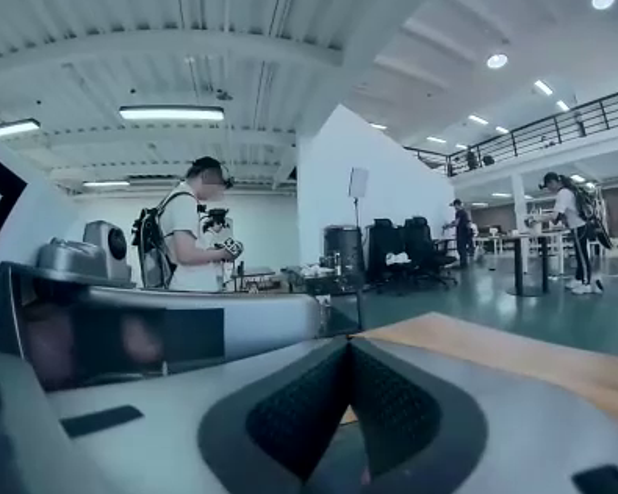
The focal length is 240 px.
From where the picture was taken, the spot at [318, 11] is about 1.37m away.
The camera depth at the spot at [208, 44] is 1.56m.
The camera is separated from the spot at [218, 28] by 1.52m.
From the viewpoint of this photo, the spot at [507, 368] is 0.49m away.
